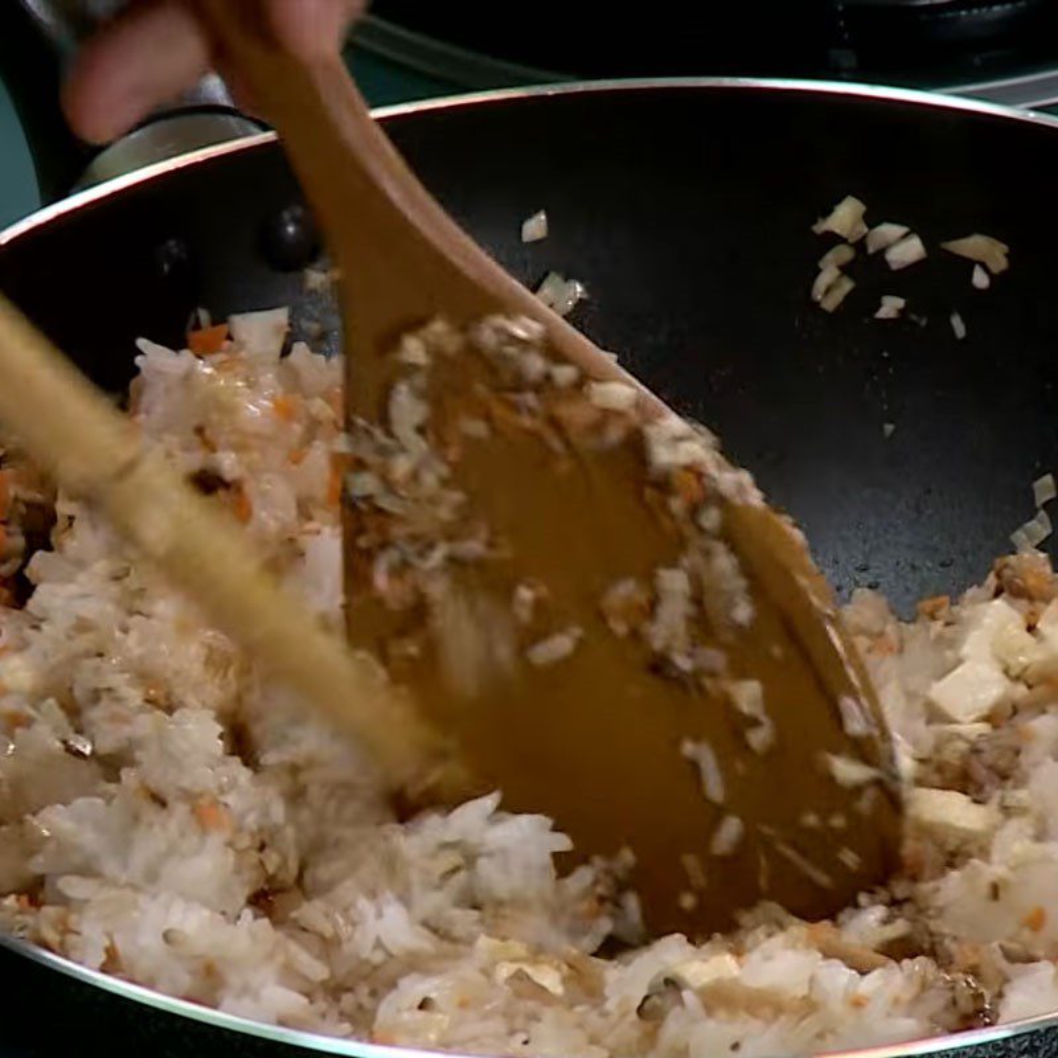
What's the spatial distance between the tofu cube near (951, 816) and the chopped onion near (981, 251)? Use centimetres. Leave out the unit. 10.2
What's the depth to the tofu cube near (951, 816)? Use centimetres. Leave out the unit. 40.5
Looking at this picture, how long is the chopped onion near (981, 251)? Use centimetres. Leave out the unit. 1.2
